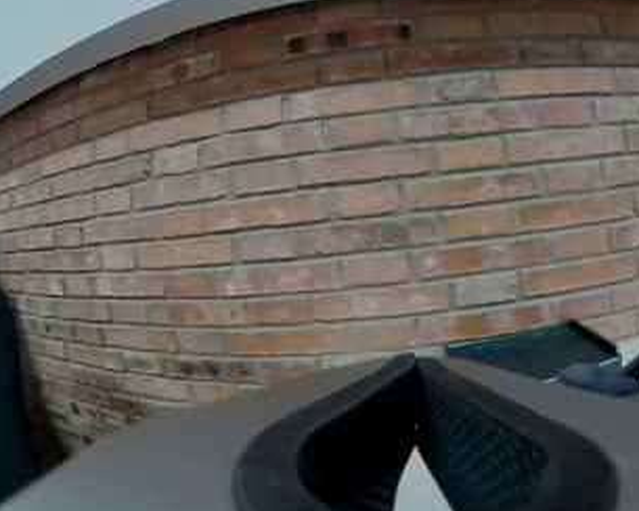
### please estimate depth for the brick wall located at (411, 262)
In centimetres, please.
51.2cm.

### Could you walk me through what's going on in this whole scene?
A weathered wall of reddish and pinkish bricks fills most of the view, with a bit of pale sky at the upper left. Dark gripper fingers reach in from the bottom, and a dark greenish tray-like object sits at the right in front of the wall.

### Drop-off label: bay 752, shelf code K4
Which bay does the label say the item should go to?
Bay 752

### what is distance of the point at (394, 352) to the camera
In centimetres, please.
54.9cm.

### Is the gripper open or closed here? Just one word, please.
Closed

### How far away from the viewer does the point at (254, 174) sit (centimetres)?
56.3cm.

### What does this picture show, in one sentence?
It shows a robot or hand-held gripper pointed towards a weathered brick wall, with a dark tray-like object off to the right.

